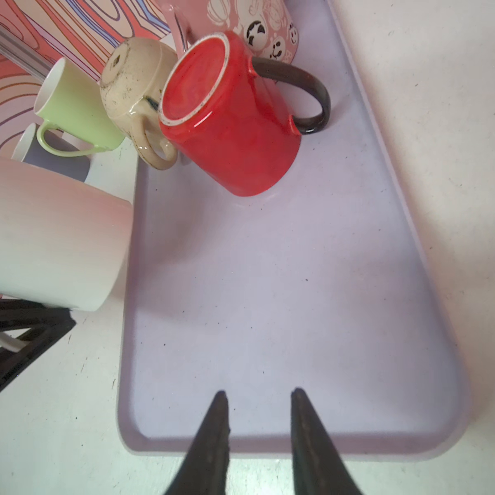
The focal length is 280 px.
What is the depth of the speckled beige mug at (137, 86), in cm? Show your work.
Real size ≈ 10.8 cm
Edge pixels: (137, 152), (138, 37)
Size in pixels = sqrt((138 - 137)^2 + (152 - 37)^2) = 115 px
Depth = focal length * real size / size in pixels = 280 * 10.8 / 115 = 26.3 cm
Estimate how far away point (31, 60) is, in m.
0.621
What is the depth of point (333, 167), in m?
0.208
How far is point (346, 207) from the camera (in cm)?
19.3
